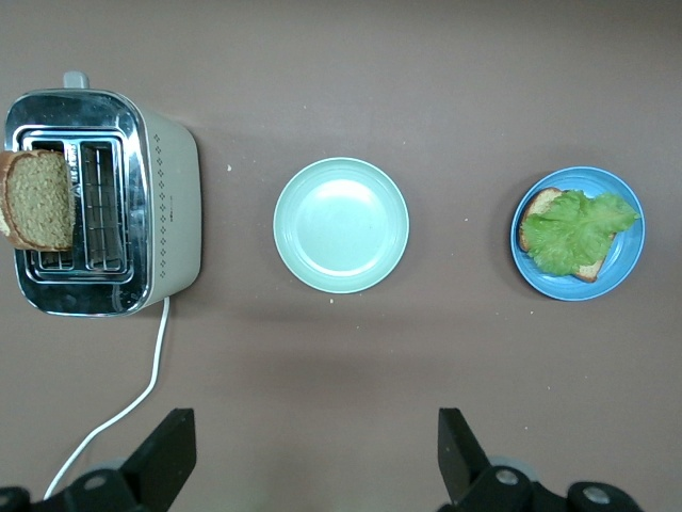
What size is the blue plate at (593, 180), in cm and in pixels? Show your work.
Physical size ≈ 19.7 cm
Edge pixels: (577, 166), (577, 300)
Apparent size = 300 - 166 = 134 px
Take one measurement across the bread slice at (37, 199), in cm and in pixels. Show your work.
Physical size ≈ 10.4 cm
Edge pixels: (37, 150), (37, 250)
Apparent size = 250 - 150 = 100 px
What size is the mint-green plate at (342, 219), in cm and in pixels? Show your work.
Physical size ≈ 19.8 cm
Edge pixels: (341, 158), (341, 292)
Apparent size = 292 - 158 = 134 px
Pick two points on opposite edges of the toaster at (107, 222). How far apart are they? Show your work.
Physical size ≈ 24.5 cm
Edge pixels: (96, 90), (115, 315)
Apparent size = sqrt((115 - 96)^2 + (315 - 90)^2) = 226 px
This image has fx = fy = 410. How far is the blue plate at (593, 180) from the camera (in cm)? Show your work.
Depth = focal length * physical size / apparent size = 410 * 19.7 / 134 = 60.3 cm
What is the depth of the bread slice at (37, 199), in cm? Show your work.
Depth = focal length * physical size / apparent size = 410 * 10.4 / 100 = 42.6 cm
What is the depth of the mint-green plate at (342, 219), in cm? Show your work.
Depth = focal length * physical size / apparent size = 410 * 19.8 / 134 = 60.6 cm
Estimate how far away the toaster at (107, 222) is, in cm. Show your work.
Depth = focal length * physical size / apparent size = 410 * 24.5 / 226 = 44.4 cm
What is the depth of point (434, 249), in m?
0.63
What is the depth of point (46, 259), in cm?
45.4
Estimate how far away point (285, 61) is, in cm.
60.0
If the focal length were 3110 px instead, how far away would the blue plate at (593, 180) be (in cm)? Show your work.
Depth = focal length * physical size / apparent size = 3110 * 19.7 / 134 = 457.2 cm
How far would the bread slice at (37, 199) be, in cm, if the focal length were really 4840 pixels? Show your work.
Depth = focal length * physical size / apparent size = 4840 * 10.4 / 100 = 503.4 cm
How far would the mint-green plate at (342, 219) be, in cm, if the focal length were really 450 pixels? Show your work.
Depth = focal length * physical size / apparent size = 450 * 19.8 / 134 = 66.5 cm
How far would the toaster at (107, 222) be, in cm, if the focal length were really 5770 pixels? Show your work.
Depth = focal length * physical size / apparent size = 5770 * 24.5 / 226 = 625.5 cm
